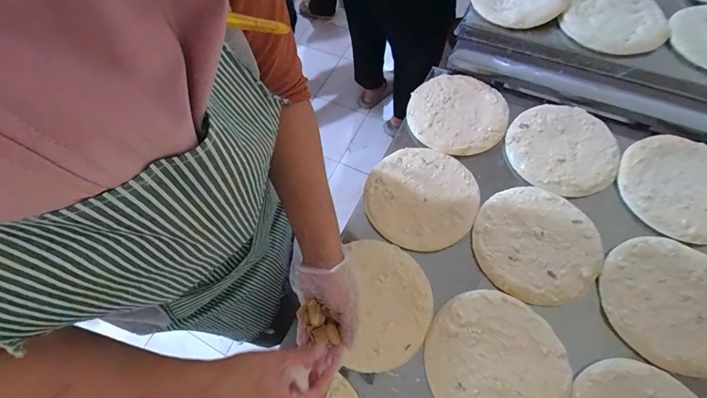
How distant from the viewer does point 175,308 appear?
47.4 cm

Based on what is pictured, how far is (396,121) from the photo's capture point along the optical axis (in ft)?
4.808

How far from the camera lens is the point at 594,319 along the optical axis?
0.631 metres

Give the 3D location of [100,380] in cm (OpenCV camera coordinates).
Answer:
(-23.0, 16.5, 29.2)

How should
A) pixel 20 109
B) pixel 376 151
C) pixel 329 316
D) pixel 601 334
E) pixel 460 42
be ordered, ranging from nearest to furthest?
pixel 20 109
pixel 329 316
pixel 601 334
pixel 460 42
pixel 376 151

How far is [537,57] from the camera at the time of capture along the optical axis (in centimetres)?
69.1

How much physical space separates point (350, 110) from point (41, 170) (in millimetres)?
1597

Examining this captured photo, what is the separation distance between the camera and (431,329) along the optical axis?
513 millimetres

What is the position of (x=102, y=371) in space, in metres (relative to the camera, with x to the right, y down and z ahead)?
(-0.232, 0.159, 0.297)

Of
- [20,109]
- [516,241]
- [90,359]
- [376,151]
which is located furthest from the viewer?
[376,151]

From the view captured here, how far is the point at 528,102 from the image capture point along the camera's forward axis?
0.711 metres

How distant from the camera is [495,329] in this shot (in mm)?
501

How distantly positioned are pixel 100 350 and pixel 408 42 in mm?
1348

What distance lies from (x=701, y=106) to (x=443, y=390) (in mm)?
752

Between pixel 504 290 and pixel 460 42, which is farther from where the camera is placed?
pixel 460 42

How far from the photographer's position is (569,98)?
67.0 centimetres

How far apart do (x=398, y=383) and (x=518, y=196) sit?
387 mm

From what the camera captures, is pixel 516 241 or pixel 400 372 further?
pixel 516 241

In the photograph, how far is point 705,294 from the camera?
495mm

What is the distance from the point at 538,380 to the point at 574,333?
0.264m

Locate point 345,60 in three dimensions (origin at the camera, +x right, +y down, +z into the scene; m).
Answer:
(-0.045, -0.754, 1.747)

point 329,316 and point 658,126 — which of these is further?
point 658,126

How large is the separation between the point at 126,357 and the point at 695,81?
1.059 meters
